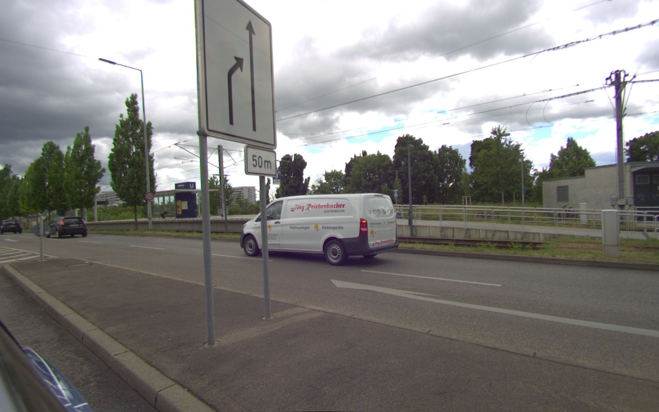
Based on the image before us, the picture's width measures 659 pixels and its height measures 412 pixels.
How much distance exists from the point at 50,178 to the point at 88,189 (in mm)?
6111

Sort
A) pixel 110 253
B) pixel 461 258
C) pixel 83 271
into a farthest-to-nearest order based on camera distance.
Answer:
pixel 110 253 > pixel 461 258 > pixel 83 271

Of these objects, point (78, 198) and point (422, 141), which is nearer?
point (78, 198)

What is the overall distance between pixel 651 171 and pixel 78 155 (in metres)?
45.7

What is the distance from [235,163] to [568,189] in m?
28.9

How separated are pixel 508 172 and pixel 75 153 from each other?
39088mm

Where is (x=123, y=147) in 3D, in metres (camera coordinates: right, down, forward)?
(-14.99, -4.16, 25.58)

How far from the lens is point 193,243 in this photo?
16489mm

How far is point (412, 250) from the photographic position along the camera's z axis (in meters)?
8.59

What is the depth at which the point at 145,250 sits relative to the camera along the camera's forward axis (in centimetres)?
1378

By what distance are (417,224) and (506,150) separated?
83.6 ft

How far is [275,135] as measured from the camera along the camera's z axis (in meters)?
4.43

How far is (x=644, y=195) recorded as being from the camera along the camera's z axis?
2239 cm

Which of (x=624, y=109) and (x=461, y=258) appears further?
(x=624, y=109)

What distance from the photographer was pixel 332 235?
351 inches

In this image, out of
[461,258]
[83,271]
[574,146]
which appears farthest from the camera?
[574,146]

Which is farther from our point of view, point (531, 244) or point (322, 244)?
point (531, 244)

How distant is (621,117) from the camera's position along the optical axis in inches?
745

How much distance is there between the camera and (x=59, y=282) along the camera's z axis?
22.2ft

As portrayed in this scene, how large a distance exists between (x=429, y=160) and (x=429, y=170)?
160 centimetres

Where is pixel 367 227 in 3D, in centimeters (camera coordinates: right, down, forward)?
(104, 52, 828)

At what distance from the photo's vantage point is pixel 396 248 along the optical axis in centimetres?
808

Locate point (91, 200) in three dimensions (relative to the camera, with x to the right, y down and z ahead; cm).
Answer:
(-2219, -41, 3262)
